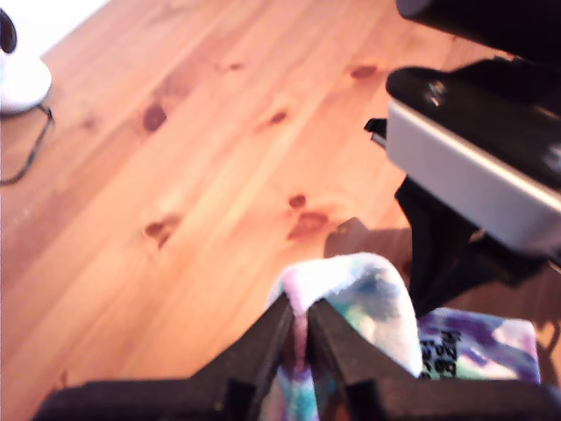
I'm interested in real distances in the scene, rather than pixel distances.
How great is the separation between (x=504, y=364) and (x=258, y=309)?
0.554 ft

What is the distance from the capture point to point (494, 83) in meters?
0.14

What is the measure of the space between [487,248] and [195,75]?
0.38 m

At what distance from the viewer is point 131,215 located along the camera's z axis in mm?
364

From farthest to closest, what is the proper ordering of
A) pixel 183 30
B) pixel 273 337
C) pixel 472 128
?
pixel 183 30 > pixel 472 128 > pixel 273 337

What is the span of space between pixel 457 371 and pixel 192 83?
38.6 cm

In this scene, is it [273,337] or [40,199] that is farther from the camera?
[40,199]

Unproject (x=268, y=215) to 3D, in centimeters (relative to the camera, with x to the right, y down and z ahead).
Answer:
(-1.9, -0.2, 34.8)

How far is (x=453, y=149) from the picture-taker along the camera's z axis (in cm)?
12.1

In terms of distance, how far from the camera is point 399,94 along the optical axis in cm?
13.7

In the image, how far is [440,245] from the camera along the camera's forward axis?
217 millimetres

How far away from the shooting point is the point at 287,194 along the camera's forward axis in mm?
358

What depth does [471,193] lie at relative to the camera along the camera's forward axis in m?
0.12

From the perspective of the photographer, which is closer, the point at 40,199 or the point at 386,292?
the point at 386,292

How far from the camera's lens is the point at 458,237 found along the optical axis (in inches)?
8.31

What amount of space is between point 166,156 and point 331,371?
1.153 feet

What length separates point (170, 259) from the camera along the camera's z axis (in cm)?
33.6

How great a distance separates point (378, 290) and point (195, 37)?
470mm

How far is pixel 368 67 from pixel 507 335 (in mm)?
303

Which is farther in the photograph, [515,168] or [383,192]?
[383,192]

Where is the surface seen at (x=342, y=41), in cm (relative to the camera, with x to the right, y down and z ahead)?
(6.1, -20.5, 46.3)

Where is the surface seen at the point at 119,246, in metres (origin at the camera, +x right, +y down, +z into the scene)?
(-0.149, 0.025, 0.348)

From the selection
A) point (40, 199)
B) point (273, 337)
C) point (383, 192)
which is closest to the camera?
point (273, 337)
